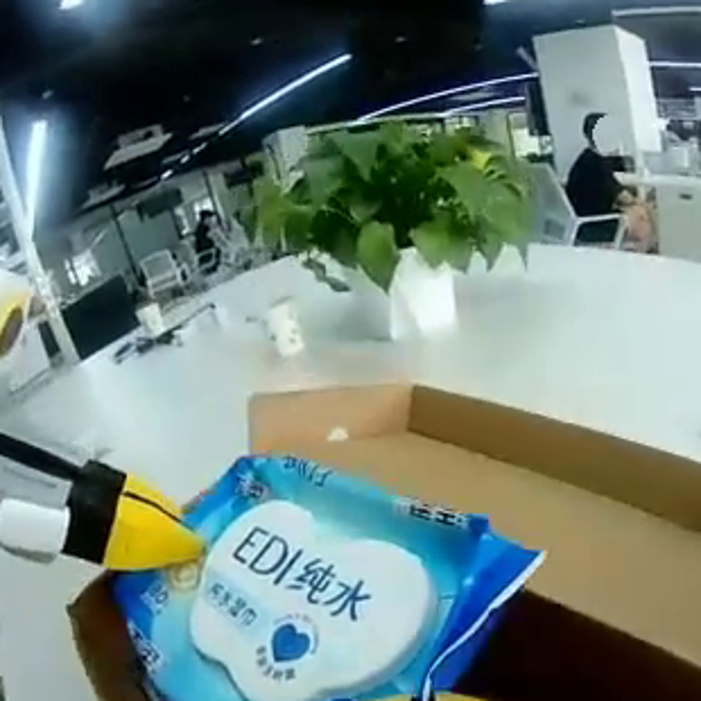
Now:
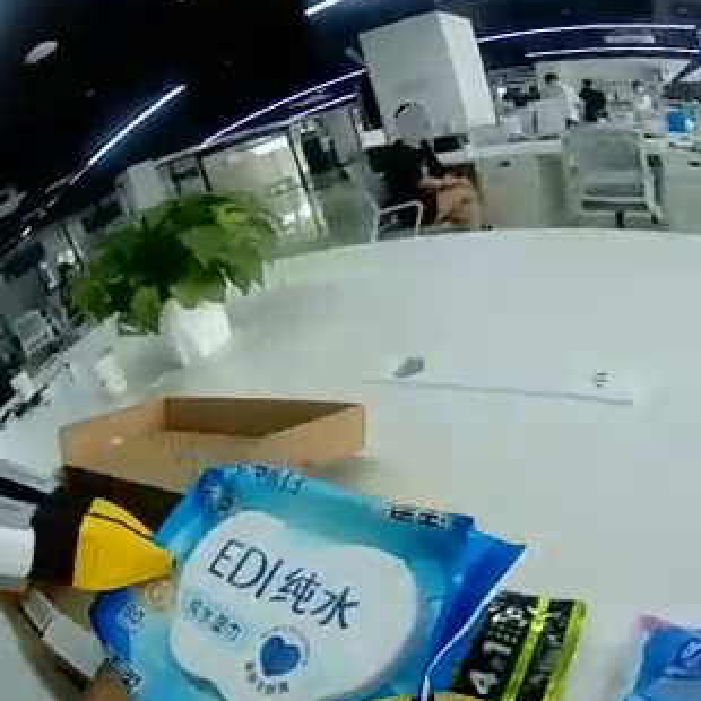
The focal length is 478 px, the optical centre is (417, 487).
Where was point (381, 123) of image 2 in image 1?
[547, 131]
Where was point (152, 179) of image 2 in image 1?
[302, 147]
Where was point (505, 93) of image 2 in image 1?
[668, 124]
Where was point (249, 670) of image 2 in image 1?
moved
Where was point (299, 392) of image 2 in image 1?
[607, 423]
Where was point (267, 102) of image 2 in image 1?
[431, 90]
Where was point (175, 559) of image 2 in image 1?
moved
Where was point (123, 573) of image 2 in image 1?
moved
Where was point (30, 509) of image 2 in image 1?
moved
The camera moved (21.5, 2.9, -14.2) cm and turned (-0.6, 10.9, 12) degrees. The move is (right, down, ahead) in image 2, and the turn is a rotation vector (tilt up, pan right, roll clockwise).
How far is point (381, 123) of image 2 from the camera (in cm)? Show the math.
In image 1: (547, 131)
Lens distortion: too large to triangulate
Depth by eye ~ 438.3 cm
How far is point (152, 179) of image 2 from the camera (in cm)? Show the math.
In image 1: (302, 147)
Lens distortion: too large to triangulate
Depth by eye ~ 450.0 cm
